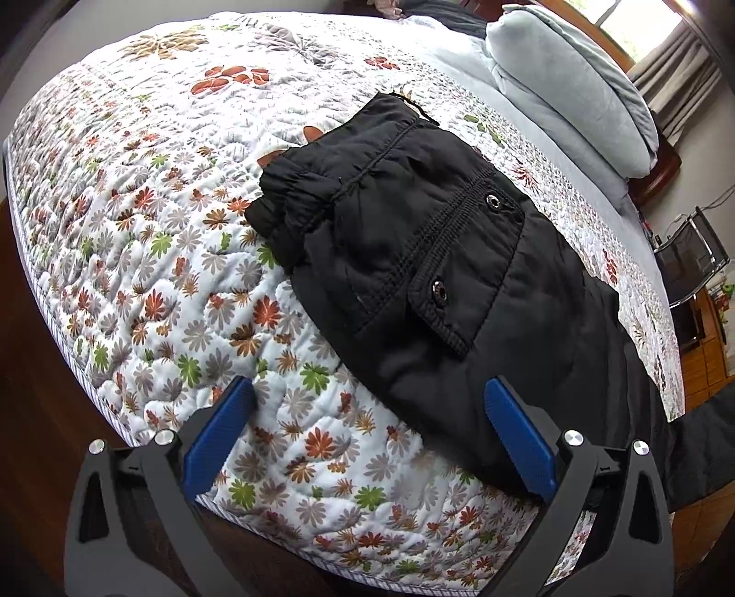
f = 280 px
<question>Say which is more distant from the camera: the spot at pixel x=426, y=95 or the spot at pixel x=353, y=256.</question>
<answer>The spot at pixel x=426, y=95</answer>
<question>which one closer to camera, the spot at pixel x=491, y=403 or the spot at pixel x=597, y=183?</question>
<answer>The spot at pixel x=491, y=403</answer>
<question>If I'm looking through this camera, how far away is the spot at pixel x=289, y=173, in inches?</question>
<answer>About 3.9 in</answer>
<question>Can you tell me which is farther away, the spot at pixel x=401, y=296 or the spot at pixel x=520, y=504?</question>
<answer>The spot at pixel x=520, y=504</answer>
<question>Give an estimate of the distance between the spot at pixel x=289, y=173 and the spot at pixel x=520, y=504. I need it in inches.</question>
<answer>About 9.2 in</answer>
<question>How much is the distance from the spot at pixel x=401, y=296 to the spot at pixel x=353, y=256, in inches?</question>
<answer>About 1.0 in</answer>
